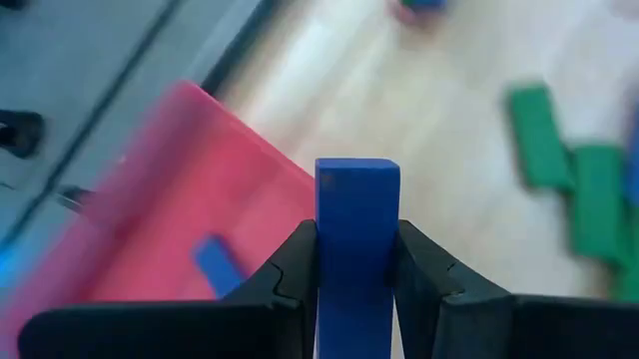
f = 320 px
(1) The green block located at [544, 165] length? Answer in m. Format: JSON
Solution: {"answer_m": 0.071}
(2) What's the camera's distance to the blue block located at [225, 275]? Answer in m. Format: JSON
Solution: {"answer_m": 0.256}
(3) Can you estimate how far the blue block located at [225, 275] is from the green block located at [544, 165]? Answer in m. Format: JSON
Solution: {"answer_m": 0.242}
